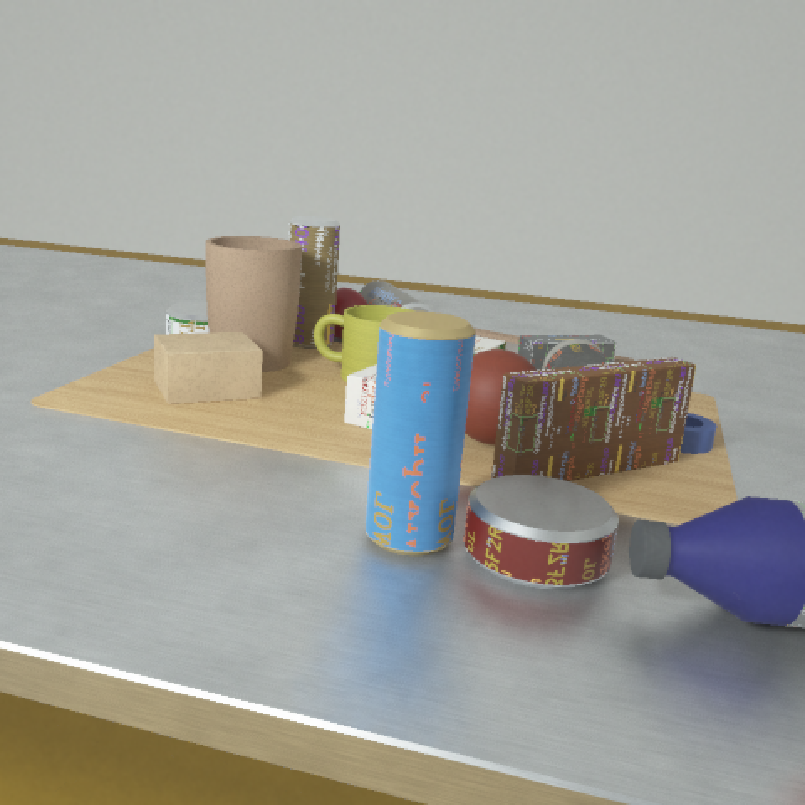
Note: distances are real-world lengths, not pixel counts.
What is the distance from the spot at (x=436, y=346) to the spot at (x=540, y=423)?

6.3 in

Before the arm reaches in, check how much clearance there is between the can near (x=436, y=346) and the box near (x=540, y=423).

3.1 in

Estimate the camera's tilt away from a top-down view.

72 deg

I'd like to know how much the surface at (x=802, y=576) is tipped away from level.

74 deg

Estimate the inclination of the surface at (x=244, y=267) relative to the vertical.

1 deg

